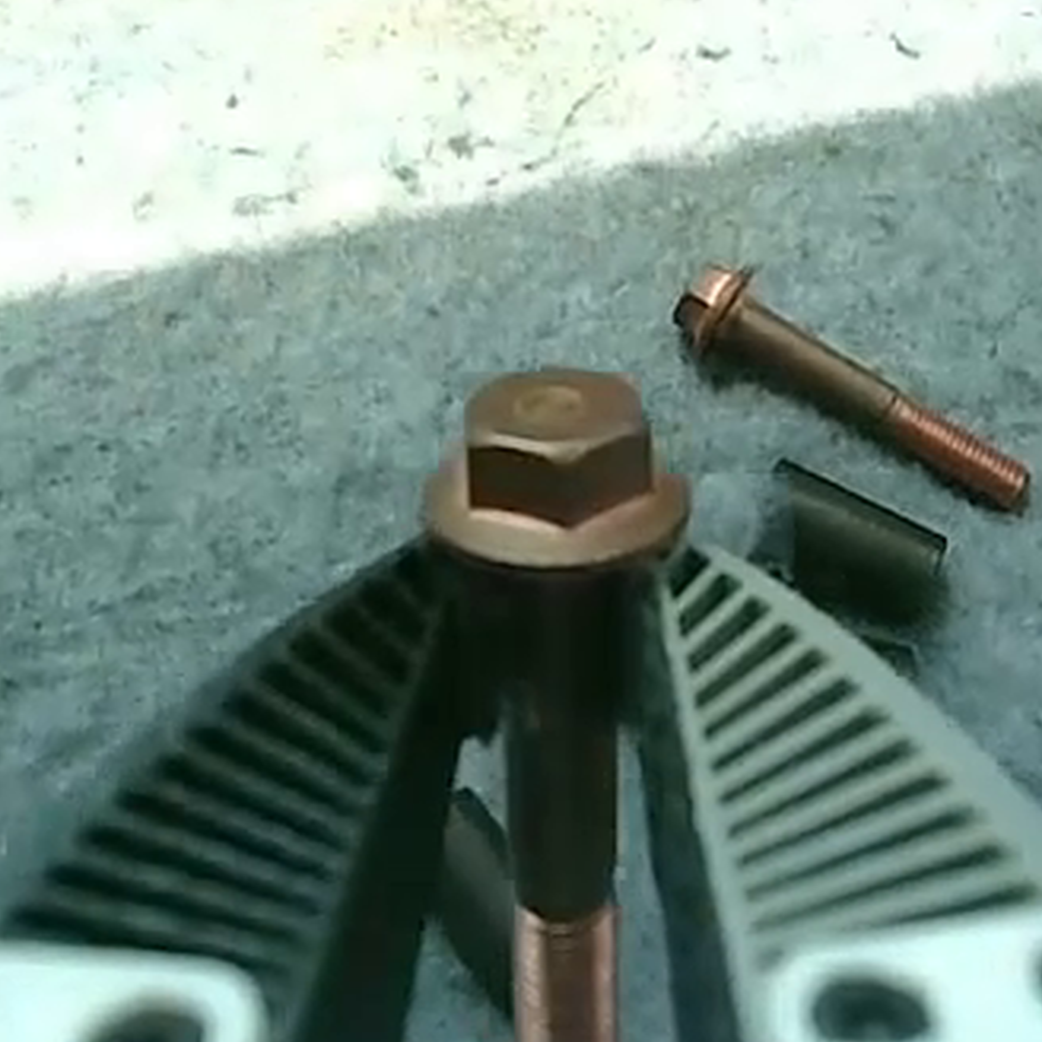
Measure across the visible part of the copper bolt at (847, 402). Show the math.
Physical size ≈ 6.9 cm
Endpoints: (690, 290), (985, 501)
Apparent size = √((985 − 690)² + (501 − 290)²) = 363 px
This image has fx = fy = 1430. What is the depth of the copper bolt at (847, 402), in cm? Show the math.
Depth = focal length × physical size / apparent size = 1430 × 6.9 / 363 = 27.2 cm
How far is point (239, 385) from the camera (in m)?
0.286
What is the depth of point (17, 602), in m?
0.270
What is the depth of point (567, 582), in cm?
11.0
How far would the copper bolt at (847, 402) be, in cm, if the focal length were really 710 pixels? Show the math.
Depth = focal length × physical size / apparent size = 710 × 6.9 / 363 = 13.5 cm
